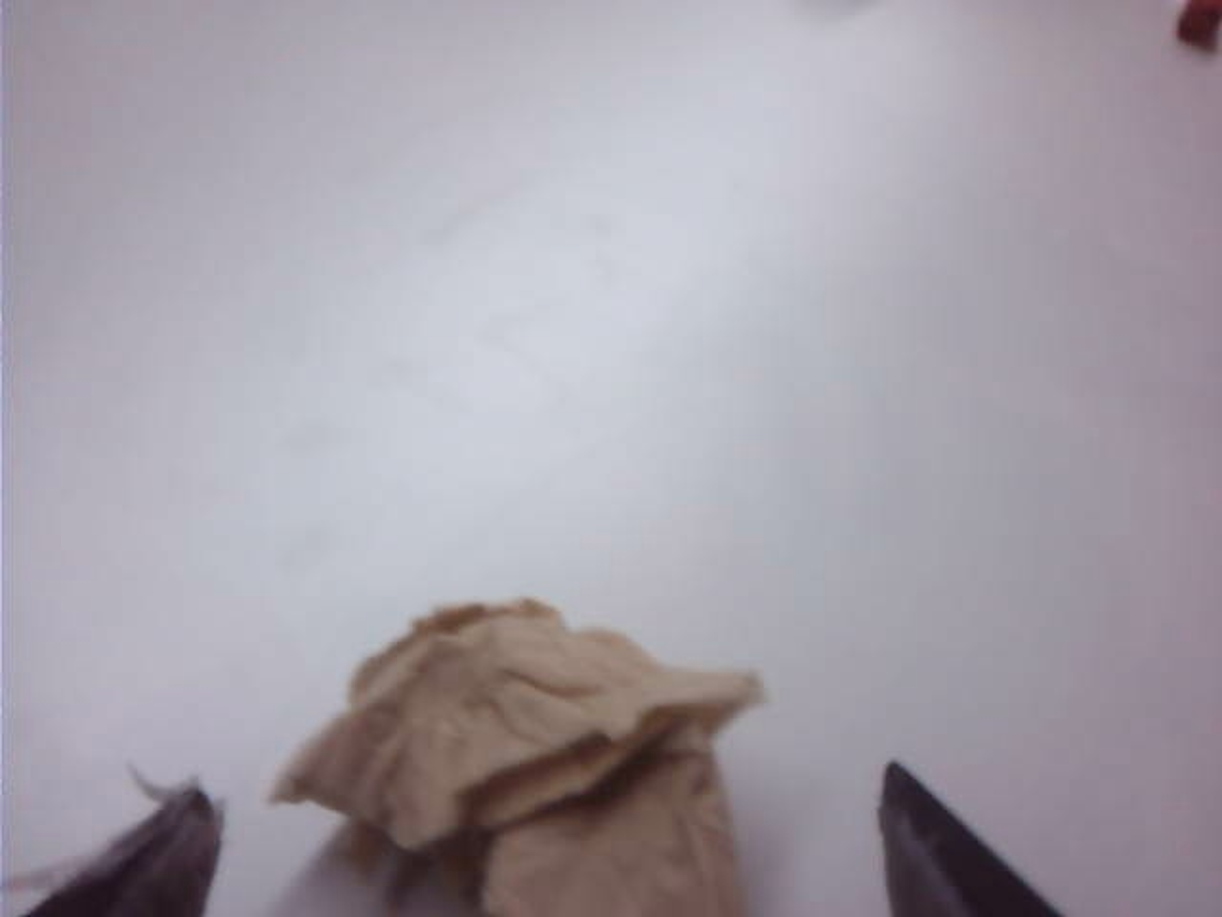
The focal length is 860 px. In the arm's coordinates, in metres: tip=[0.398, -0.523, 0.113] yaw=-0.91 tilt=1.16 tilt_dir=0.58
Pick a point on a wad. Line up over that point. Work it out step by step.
Wad: at (535, 736)
Where the gripper would land: (519, 864)
Error right in the picture ≈ 0.001 m
Error up in the picture ≈ 0.016 m
Picture right, in the arm's axes = (cos(yaw), sin(yaw)) = (cos(-0.91), sin(-0.91)) = (0.614, -0.790)
Picture up, in the arm's axes = (-sin(yaw), cos(yaw)) = (0.790, 0.614)
Move = error right · picture right + error up · picture up = 0.001 · (0.614, -0.790) + 0.016 · (0.790, 0.614) = (0.013, 0.009) m
New position = tip + move = (0.398, -0.523) + (0.013, 0.009) = (0.411, -0.514) m
Distance to move = √(0.013² + 0.009²) = 0.016 m
Lined up before the move (within 0.02 m)? 0.016 < 0.02, so yes
